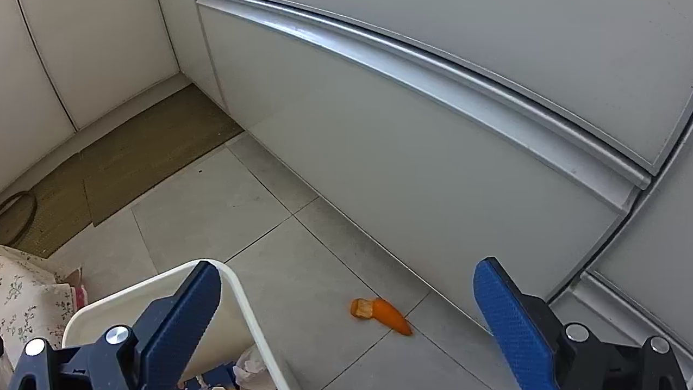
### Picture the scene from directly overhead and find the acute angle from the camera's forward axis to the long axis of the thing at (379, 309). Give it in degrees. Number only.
61

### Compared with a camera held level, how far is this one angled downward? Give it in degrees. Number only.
50

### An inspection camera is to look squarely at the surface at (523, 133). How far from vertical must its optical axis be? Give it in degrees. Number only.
69

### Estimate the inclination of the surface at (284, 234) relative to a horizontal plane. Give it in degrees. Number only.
0

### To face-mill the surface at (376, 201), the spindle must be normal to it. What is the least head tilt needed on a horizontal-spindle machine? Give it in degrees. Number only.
1

